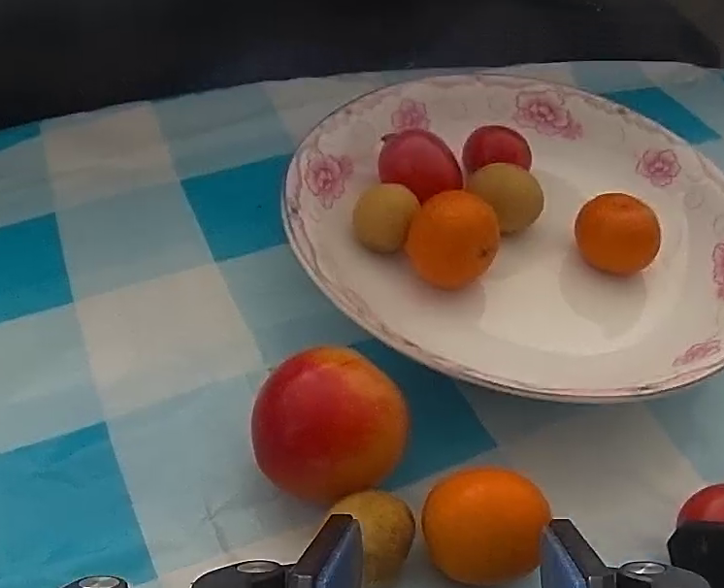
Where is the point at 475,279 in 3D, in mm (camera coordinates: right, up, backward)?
(39, 5, -251)

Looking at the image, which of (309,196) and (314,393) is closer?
(314,393)

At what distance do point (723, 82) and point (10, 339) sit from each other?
1.366 feet

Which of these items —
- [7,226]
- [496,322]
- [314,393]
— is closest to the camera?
[314,393]

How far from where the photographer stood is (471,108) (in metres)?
0.316

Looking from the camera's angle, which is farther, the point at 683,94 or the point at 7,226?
the point at 683,94

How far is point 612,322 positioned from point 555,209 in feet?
0.206

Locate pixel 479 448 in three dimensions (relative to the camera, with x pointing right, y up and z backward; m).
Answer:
(0.036, -0.048, -0.219)

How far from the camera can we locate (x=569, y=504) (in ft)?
0.677

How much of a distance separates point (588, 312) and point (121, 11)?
240 mm

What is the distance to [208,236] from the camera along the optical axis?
280 millimetres

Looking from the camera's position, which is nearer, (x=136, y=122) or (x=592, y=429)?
(x=592, y=429)

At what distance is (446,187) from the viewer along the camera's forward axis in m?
0.272

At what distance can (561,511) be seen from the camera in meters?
0.204

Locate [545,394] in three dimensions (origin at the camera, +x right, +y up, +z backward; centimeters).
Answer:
(5.0, -2.7, -19.4)

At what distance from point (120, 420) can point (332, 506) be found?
7.4cm

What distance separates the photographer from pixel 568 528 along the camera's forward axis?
0.133 meters

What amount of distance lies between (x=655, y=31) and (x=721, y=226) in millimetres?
190

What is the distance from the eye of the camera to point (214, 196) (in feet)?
0.975

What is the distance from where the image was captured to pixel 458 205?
242 millimetres

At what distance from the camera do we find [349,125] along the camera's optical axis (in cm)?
28.9

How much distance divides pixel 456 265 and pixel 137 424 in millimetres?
116

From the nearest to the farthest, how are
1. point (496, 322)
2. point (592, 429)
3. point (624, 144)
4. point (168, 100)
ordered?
point (592, 429) < point (496, 322) < point (624, 144) < point (168, 100)
